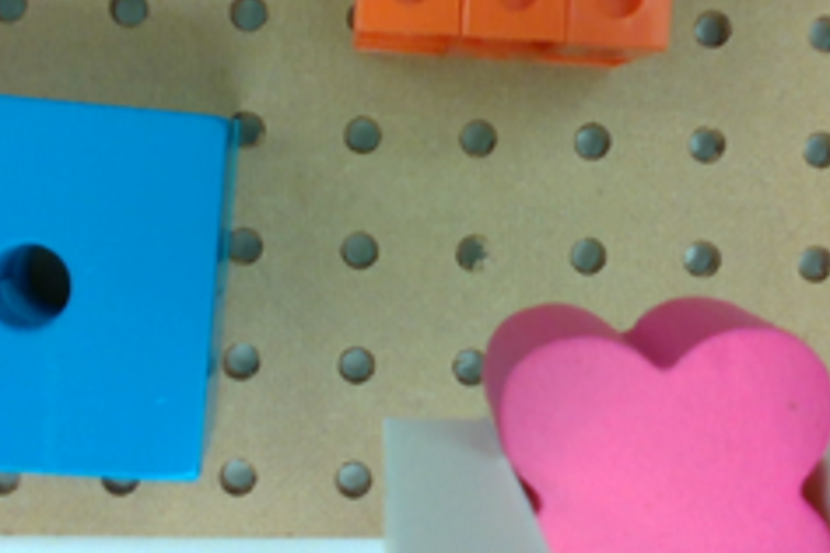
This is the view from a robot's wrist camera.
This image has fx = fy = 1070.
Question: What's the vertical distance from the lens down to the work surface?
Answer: The camera is at 229mm.

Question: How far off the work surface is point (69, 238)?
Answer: Its height is 30mm.

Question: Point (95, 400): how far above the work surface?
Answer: Its height is 30mm.

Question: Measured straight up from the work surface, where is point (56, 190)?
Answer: It's 30mm up.

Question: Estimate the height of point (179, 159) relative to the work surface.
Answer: Its height is 29mm.

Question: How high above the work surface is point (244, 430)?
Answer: Its height is 0mm.

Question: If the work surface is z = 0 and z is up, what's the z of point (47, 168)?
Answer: It's 30mm up.

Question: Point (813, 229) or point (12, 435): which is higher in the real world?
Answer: It's point (12, 435).

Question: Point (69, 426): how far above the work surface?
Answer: It's 30mm up.

